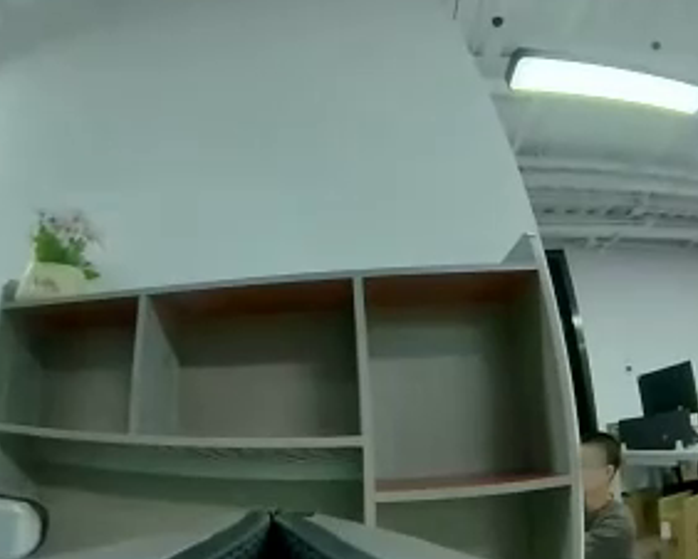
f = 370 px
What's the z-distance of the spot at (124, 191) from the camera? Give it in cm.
72.7cm
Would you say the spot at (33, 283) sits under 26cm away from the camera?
no
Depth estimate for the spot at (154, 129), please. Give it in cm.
80.3cm
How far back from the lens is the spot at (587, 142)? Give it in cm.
253.4cm
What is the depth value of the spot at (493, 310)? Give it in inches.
24.3in
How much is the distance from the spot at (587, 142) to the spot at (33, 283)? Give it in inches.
126.7in
